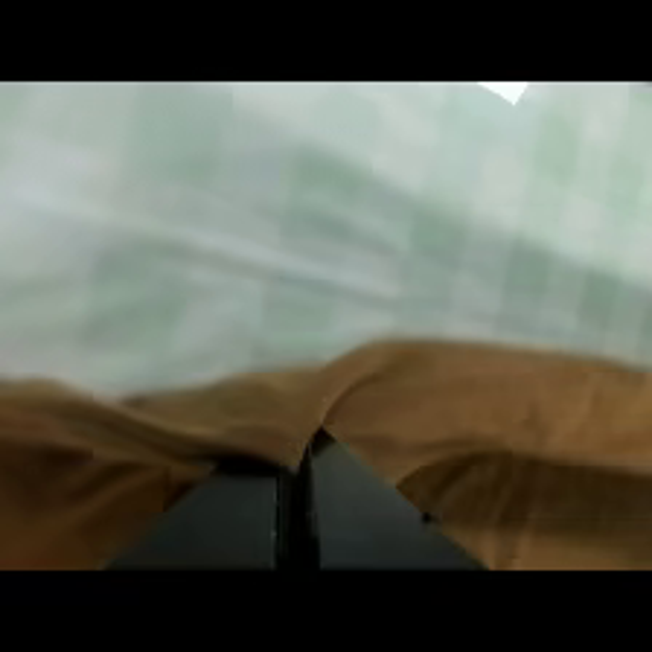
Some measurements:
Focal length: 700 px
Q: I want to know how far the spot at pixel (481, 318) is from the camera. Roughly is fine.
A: 0.40m
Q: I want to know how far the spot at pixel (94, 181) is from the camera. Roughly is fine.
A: 0.27m
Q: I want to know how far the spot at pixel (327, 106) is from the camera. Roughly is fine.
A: 0.32m
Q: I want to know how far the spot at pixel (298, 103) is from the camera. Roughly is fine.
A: 0.31m
